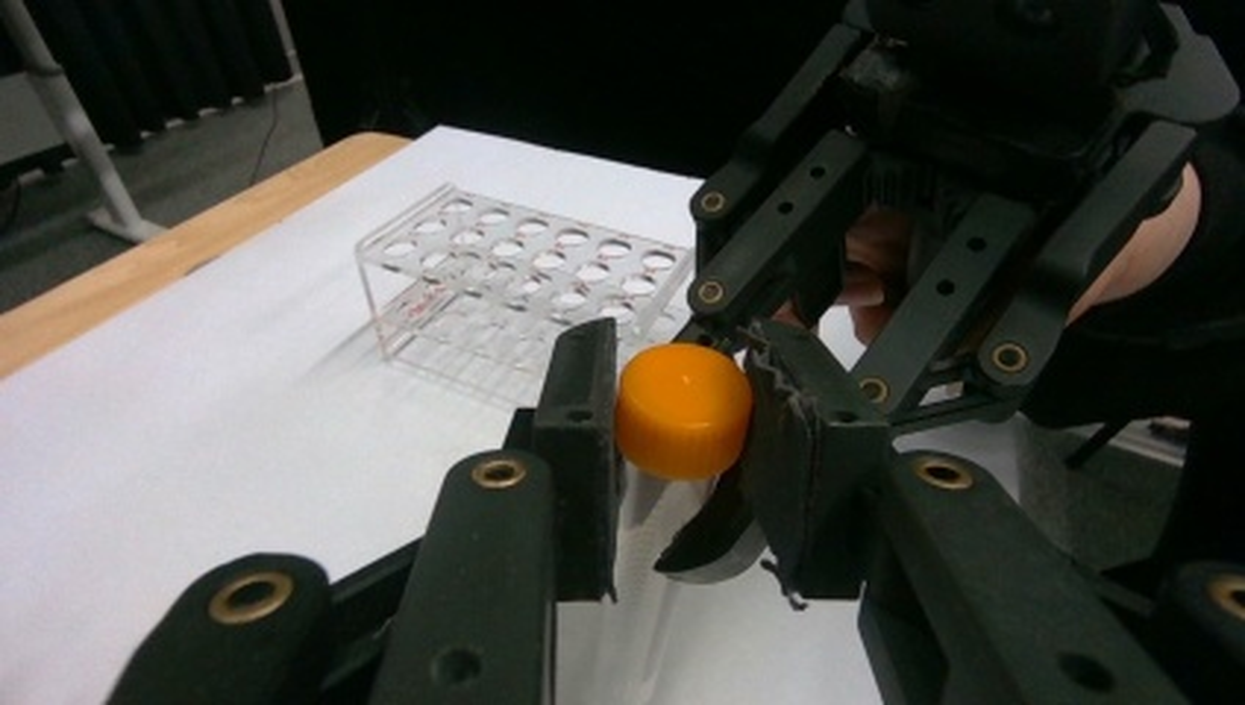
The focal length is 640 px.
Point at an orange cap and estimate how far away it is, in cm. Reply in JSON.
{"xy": [682, 409], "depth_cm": 8.8}
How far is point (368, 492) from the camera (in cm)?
29.0
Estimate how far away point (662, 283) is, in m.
0.300
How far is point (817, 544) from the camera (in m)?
0.074
